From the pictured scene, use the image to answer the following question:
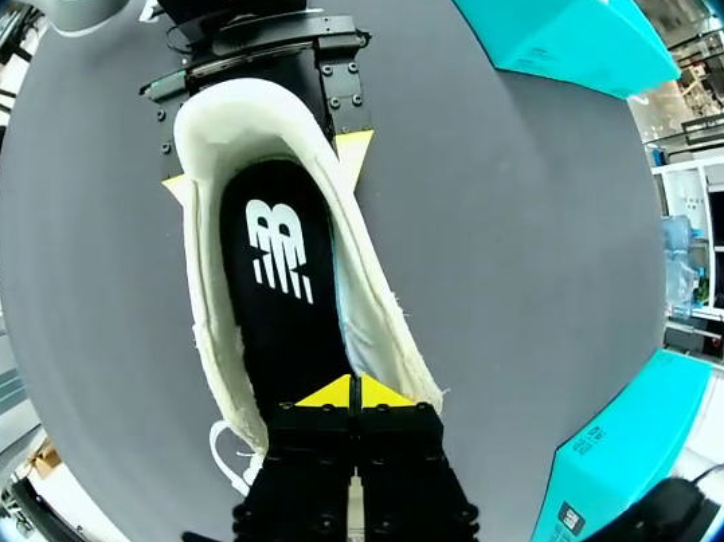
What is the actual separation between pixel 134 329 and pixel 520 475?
421mm

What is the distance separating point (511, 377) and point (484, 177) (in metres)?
0.172

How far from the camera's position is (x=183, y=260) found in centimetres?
17.0

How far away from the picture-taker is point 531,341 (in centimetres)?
21.4

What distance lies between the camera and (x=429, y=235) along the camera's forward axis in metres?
0.194

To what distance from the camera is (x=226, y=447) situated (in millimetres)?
180

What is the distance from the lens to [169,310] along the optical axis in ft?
0.557

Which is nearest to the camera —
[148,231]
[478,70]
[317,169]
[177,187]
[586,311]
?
[317,169]

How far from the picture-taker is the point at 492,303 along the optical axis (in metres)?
0.205

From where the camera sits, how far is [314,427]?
74 mm

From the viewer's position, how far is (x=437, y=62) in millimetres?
189

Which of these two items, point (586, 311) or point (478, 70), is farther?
point (586, 311)

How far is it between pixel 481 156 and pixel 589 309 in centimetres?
19.7

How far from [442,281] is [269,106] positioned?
0.530 ft

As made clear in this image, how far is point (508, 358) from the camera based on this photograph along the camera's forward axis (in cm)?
21.1

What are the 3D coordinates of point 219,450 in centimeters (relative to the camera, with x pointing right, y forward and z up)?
(-11.9, 17.9, -15.0)

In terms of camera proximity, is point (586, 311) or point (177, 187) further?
point (586, 311)

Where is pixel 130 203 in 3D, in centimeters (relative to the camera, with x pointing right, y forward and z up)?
(-17.9, 16.0, 5.3)

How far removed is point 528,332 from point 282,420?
0.219 metres

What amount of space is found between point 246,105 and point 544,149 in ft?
0.842

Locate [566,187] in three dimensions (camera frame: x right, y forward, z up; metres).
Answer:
(0.199, 0.213, 0.082)

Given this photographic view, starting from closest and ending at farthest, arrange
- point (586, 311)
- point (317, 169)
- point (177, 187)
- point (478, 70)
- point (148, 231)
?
point (317, 169) → point (177, 187) → point (148, 231) → point (478, 70) → point (586, 311)

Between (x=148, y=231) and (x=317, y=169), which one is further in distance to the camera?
(x=148, y=231)
